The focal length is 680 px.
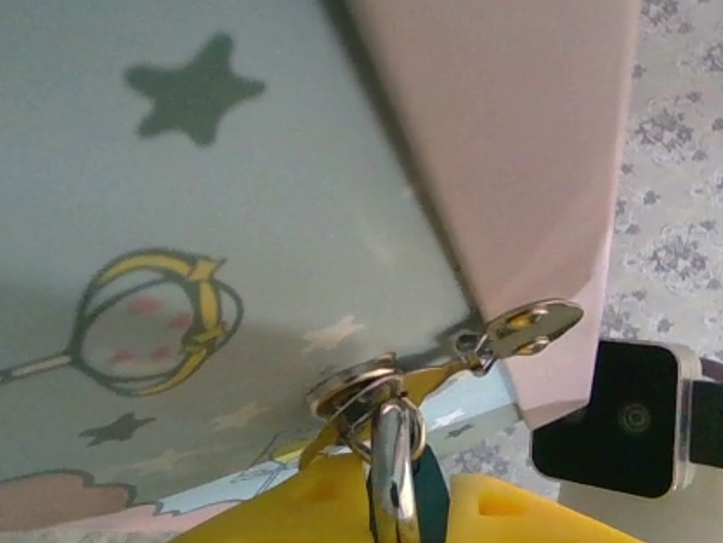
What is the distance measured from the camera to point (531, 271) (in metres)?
0.072

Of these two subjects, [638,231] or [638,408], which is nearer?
[638,408]

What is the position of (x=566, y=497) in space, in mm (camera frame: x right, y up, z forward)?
(60, -66, 196)

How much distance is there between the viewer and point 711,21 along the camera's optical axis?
582 millimetres

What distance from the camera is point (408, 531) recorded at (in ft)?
0.235

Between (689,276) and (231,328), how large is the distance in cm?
61.2

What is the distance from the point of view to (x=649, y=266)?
1.978 ft

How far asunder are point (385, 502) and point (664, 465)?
0.133m

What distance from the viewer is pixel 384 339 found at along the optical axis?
7.5 centimetres

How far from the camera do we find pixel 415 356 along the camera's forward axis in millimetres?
82

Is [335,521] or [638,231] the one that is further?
[638,231]

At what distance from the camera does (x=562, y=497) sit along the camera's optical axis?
0.196 metres

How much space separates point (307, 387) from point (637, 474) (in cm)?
13.4

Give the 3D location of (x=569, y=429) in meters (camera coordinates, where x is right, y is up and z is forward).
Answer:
(0.059, -0.045, 0.192)

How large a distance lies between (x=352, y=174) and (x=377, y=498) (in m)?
0.038

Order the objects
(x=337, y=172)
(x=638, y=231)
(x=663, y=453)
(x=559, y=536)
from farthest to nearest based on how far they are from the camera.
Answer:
(x=638, y=231), (x=663, y=453), (x=559, y=536), (x=337, y=172)

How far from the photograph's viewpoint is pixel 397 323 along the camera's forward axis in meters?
0.073

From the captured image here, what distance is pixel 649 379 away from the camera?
181 millimetres

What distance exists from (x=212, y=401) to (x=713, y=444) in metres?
0.153

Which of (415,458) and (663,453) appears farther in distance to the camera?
(663,453)

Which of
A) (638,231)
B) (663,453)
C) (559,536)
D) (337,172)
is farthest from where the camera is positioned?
(638,231)

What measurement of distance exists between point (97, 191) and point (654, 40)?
0.653 m

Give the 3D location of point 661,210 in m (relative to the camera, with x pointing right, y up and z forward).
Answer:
(0.272, 0.055, 0.599)
